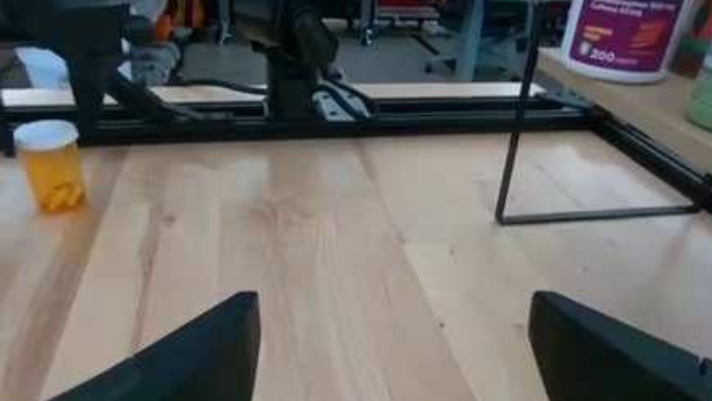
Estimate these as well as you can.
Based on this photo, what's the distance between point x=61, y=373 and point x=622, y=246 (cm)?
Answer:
Roughly 41.5 cm.
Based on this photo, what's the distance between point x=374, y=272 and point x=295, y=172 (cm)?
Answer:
Roughly 16.9 cm.
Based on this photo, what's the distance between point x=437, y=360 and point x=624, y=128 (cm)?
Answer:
Roughly 43.9 cm.
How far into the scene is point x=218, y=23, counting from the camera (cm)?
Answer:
Roughly 387.8 cm.
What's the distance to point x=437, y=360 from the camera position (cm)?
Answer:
Roughly 31.4 cm.
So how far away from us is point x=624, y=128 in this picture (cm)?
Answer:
Roughly 61.9 cm.
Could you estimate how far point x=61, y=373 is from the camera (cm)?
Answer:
Roughly 28.6 cm.
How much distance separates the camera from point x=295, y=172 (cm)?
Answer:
Roughly 51.6 cm.
